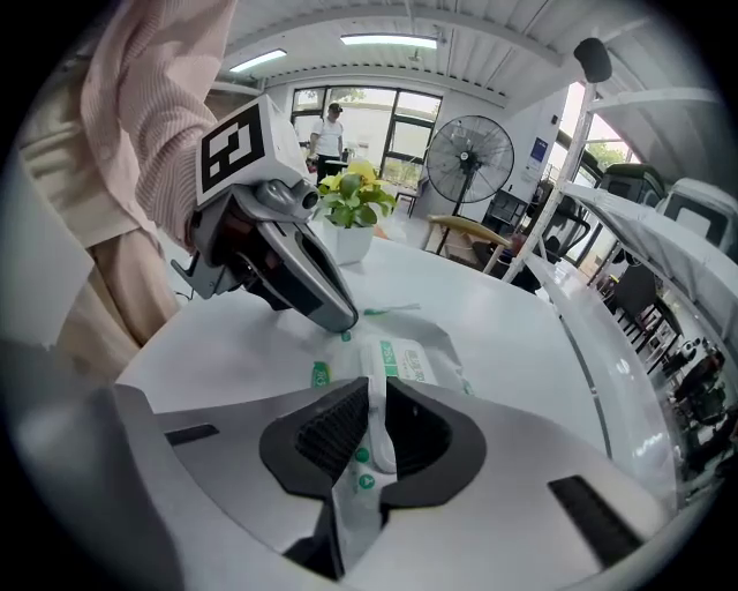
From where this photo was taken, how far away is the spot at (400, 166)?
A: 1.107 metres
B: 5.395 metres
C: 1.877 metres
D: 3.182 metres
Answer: D: 3.182 metres
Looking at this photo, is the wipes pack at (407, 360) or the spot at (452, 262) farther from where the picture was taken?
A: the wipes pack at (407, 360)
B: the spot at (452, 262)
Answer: B: the spot at (452, 262)
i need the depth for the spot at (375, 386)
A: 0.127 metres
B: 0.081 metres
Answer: A: 0.127 metres
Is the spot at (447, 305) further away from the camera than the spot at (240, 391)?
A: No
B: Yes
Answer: B: Yes
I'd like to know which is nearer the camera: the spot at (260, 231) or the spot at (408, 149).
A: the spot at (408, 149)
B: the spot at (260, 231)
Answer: B: the spot at (260, 231)
